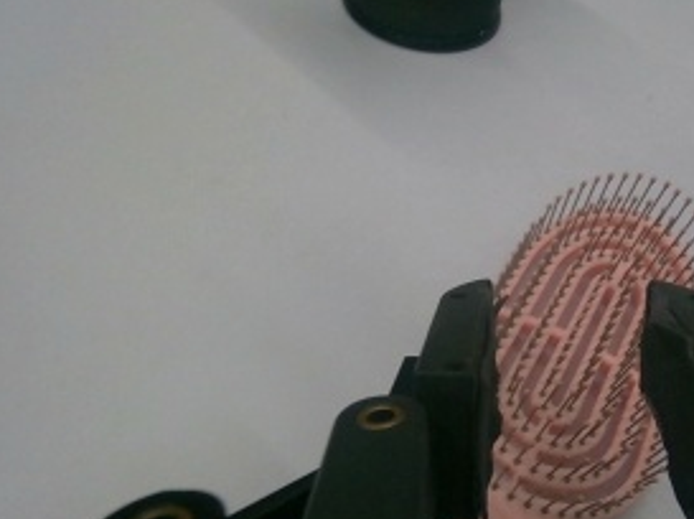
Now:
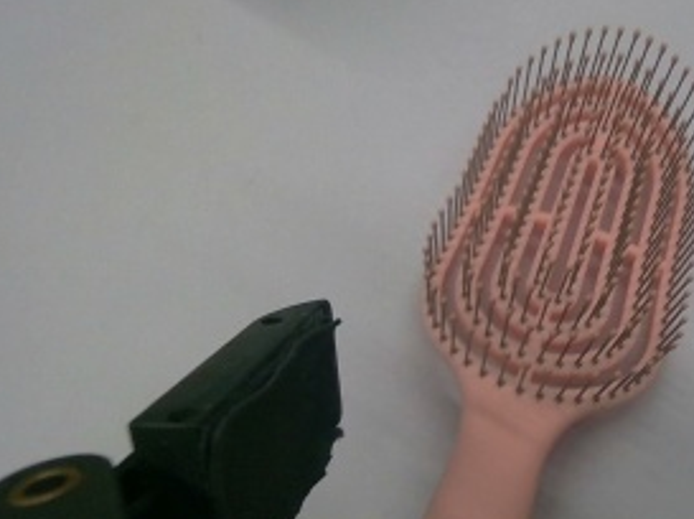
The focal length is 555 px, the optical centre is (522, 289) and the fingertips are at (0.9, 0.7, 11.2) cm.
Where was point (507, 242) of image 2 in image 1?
[522, 351]
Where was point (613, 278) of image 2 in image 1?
[612, 401]
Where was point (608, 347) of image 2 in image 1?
[597, 467]
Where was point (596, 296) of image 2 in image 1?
[594, 415]
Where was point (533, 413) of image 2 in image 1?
out of view
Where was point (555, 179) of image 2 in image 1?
[575, 297]
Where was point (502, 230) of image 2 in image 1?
[519, 338]
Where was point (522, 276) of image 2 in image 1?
[531, 385]
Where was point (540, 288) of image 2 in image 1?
[545, 400]
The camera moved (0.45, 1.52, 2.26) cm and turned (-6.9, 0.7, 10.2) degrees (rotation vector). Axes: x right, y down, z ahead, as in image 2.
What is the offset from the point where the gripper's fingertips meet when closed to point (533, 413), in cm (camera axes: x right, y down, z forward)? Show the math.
In image 1: out of view, so can't triangulate
Estimated depth ≈ 13.9 cm
Right of the camera = (x − centre x) × depth / focal length = (533 − 522) × 13.9 / 555 = 0.3 cm
Down from the camera = (y − centre y) × depth / focal length = (413 − 289) × 13.9 / 555 = 3.1 cm
From the fingertips = (right, down, depth) − fingertips = (0.3, 3.1, 13.9) − (0.9, 0.7, 11.2) = (-0.6, 2.4, 2.7) cm
Between the fingers? no
